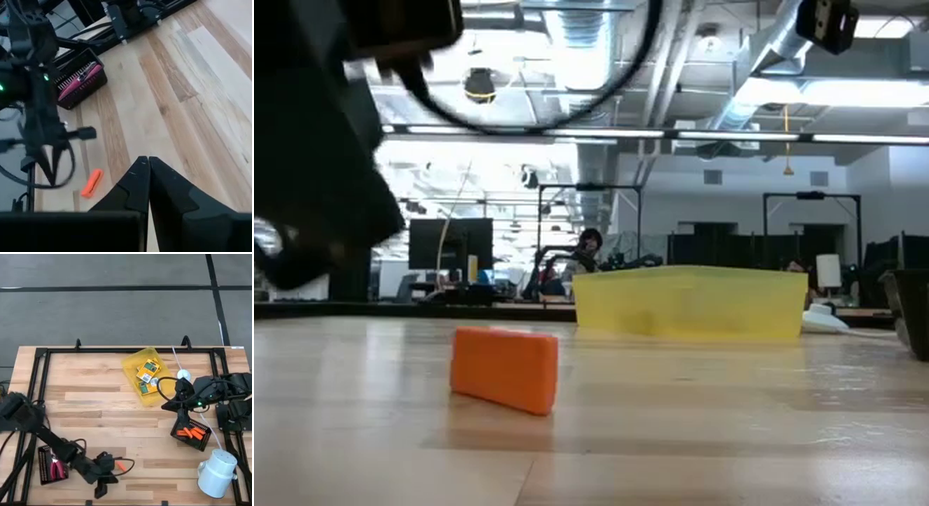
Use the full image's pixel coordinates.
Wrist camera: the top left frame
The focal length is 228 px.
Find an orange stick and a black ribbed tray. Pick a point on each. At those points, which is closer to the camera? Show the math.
Orange stick: pixel (91, 183), depth ≈ 43.6 cm
Black ribbed tray: pixel (80, 79), depth ≈ 55.4 cm
Compare the depths: 43.6 < 55.4
Closer: orange stick
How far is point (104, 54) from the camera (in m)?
0.655
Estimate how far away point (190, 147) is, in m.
0.400
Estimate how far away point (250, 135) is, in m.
0.367
